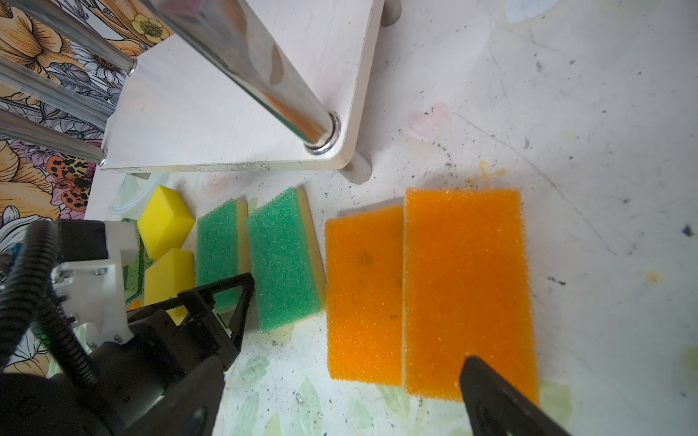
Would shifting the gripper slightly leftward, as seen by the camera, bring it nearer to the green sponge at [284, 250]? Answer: Yes.
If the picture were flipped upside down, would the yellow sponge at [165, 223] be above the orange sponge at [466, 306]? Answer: No.
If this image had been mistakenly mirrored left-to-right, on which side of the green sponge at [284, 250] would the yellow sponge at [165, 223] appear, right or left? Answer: Right.
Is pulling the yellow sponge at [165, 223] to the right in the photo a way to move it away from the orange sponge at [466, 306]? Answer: No.
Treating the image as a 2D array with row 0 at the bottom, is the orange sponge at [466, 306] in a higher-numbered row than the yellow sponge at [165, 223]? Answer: No.
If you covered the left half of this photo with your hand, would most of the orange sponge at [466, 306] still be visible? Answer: Yes.
